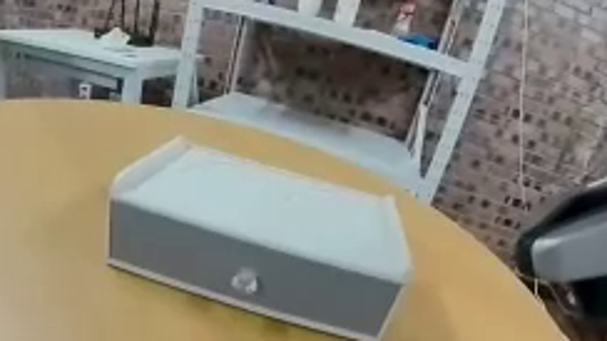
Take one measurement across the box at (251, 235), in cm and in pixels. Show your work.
Real size ≈ 24.7 cm
Endpoints: (111, 197), (408, 279)
Apparent size = √((408 - 111)² + (279 - 197)²) = 308 px
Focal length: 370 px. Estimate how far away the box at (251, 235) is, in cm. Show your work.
Depth = focal length × real size / apparent size = 370 × 24.7 / 308 = 29.7 cm
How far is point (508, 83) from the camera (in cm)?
162.9
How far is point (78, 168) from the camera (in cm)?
46.4
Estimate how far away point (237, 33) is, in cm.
193.7
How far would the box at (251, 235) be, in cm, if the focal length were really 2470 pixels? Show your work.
Depth = focal length × real size / apparent size = 2470 × 24.7 / 308 = 198.1 cm
